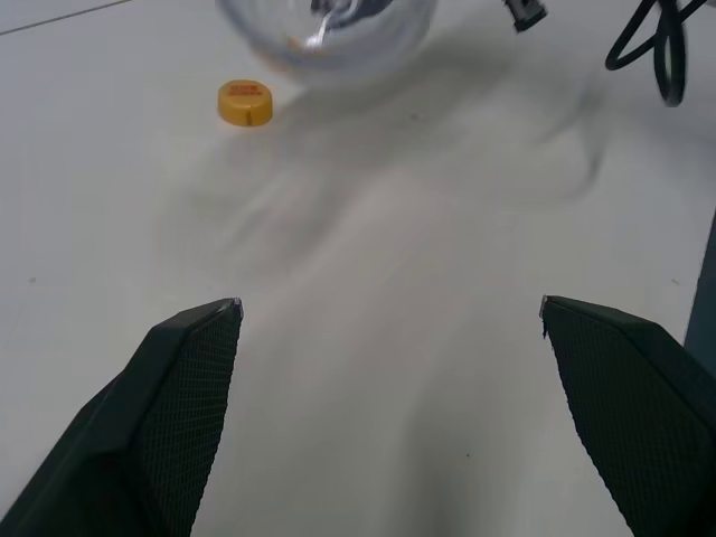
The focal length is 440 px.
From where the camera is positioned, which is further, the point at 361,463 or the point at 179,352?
the point at 361,463

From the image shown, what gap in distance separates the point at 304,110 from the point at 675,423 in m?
0.236

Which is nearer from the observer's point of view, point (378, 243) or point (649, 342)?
point (649, 342)

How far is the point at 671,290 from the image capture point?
0.688 ft

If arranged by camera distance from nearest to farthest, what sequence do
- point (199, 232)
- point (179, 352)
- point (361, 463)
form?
point (179, 352) → point (361, 463) → point (199, 232)

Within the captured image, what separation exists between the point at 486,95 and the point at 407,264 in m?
0.163

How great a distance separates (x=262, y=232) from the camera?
0.644ft

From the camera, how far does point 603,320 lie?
0.263 ft

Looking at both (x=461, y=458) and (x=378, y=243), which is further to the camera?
(x=378, y=243)

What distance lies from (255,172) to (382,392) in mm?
125

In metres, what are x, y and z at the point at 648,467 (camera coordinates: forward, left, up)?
(0.066, -0.045, -0.030)

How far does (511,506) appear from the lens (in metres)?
0.137

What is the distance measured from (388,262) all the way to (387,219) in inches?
1.02

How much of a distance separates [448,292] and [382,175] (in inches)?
3.02

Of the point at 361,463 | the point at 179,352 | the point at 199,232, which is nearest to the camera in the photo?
the point at 179,352

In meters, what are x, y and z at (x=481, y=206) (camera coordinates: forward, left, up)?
(0.226, -0.064, 0.033)

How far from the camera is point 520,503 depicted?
0.451 ft

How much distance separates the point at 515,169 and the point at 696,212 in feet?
0.353

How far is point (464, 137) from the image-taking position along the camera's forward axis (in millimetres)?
261

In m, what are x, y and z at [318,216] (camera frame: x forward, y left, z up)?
(0.206, 0.018, 0.025)

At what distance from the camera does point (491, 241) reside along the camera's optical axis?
0.212 meters

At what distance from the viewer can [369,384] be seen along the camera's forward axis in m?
0.158

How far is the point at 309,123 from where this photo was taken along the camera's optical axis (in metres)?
0.248
